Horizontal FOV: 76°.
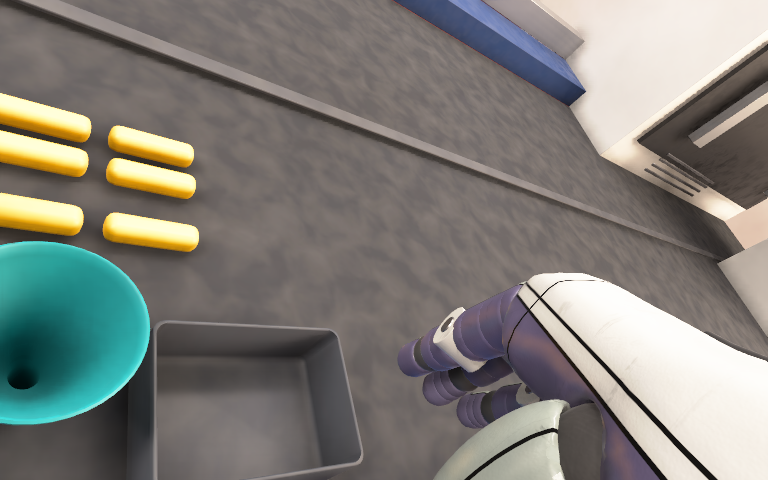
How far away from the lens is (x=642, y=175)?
169.2 centimetres

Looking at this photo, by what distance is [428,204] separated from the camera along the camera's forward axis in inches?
29.18

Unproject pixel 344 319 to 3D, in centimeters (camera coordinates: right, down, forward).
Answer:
(-4.1, 8.3, 51.1)

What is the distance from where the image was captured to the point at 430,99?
965 millimetres

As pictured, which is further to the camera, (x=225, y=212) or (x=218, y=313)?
(x=225, y=212)

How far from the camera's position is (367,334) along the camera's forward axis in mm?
519

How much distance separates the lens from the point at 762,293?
1.564m

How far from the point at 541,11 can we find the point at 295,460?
4.898 ft

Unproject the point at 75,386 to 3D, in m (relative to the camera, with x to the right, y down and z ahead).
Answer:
(-0.165, 0.078, 0.261)

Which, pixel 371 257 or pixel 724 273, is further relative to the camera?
pixel 724 273

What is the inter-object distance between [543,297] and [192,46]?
0.620 meters

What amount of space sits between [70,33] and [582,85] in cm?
149.9

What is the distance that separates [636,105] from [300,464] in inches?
57.44

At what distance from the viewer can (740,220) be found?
13.181 feet

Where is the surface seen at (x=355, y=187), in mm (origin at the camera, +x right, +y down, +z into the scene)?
(-38, -70, 652)

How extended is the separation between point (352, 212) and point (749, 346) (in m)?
1.336

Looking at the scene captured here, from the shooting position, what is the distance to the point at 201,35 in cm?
63.1

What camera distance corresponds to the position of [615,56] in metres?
1.530

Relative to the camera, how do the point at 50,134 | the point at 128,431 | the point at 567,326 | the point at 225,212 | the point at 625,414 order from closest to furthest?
1. the point at 625,414
2. the point at 567,326
3. the point at 128,431
4. the point at 50,134
5. the point at 225,212

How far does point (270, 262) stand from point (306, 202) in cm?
10.9

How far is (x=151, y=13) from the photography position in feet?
1.952

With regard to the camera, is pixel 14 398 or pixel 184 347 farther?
pixel 184 347

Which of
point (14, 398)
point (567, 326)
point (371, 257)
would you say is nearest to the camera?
point (567, 326)
